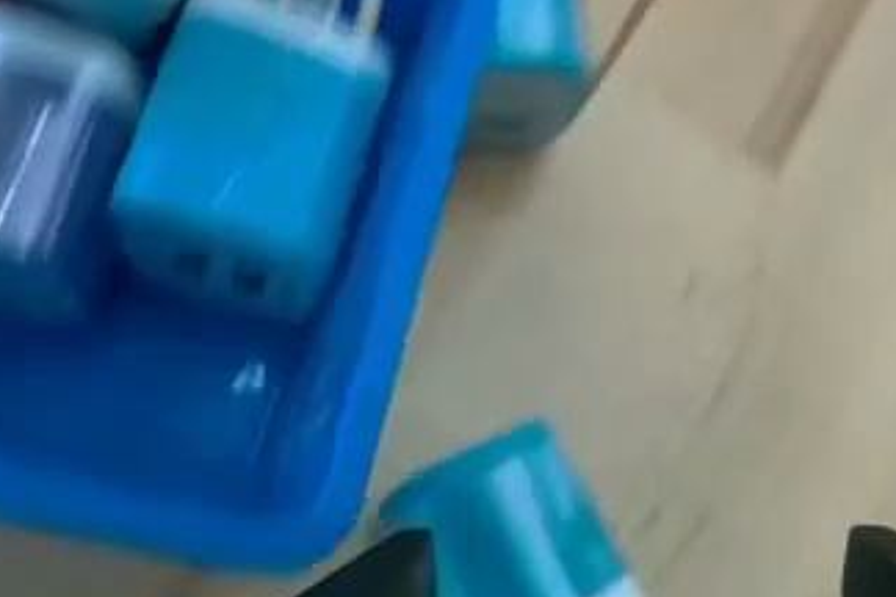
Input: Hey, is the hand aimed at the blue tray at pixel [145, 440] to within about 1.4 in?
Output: no
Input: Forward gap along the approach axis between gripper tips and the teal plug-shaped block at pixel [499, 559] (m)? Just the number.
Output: 0.021
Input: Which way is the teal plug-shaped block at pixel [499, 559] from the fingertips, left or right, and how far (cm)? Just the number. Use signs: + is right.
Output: -2.0
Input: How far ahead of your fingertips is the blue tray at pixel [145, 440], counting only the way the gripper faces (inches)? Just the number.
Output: 1.5
